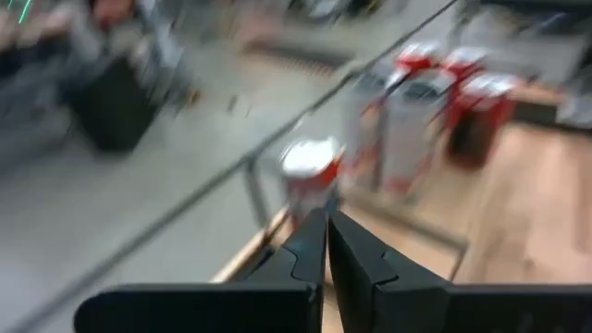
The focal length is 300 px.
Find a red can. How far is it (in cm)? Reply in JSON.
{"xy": [484, 103], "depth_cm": 36.2}
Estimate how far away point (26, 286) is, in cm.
140.8
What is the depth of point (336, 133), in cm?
210.6
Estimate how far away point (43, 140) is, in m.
2.42
